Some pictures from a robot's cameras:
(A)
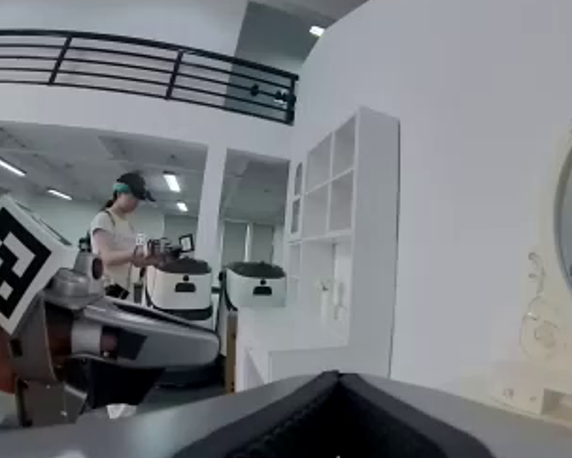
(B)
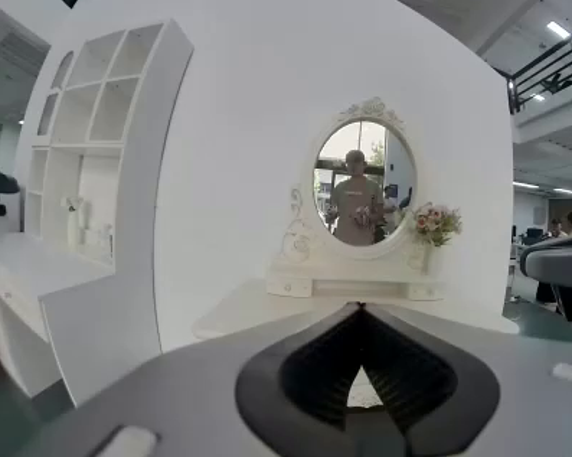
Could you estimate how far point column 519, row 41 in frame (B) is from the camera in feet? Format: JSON {"answer_ft": 4.8}
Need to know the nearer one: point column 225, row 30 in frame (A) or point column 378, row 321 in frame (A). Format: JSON {"answer": "point column 378, row 321 in frame (A)"}
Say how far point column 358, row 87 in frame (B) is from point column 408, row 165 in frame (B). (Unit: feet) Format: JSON {"answer_ft": 1.5}
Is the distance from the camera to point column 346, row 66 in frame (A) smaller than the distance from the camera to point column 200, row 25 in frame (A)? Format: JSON {"answer": true}
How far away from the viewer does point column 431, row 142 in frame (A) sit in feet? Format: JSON {"answer_ft": 3.3}
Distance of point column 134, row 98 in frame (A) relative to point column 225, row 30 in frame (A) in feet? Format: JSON {"answer_ft": 4.0}
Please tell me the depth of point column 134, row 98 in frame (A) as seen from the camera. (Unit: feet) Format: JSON {"answer_ft": 7.9}
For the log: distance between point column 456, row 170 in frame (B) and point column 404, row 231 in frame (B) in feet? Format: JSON {"answer_ft": 1.4}
